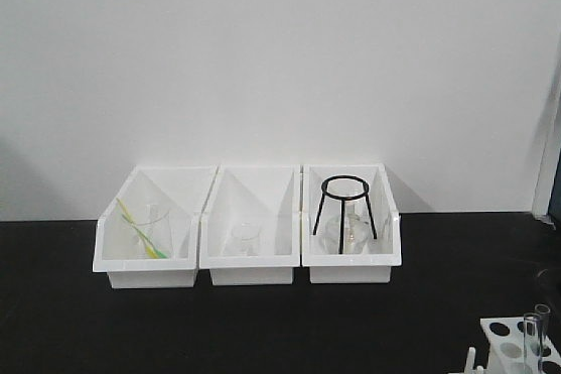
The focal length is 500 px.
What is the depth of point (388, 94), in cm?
89.6
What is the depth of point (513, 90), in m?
0.908
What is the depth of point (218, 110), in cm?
89.6
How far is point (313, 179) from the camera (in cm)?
94.6
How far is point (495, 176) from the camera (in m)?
0.978
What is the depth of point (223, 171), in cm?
93.6
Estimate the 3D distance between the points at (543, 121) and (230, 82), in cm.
58.7
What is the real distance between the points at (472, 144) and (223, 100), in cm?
47.3
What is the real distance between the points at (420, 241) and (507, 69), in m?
0.349
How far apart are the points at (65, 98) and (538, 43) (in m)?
0.844
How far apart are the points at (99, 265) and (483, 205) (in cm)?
71.5
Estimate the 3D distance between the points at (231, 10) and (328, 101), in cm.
23.0
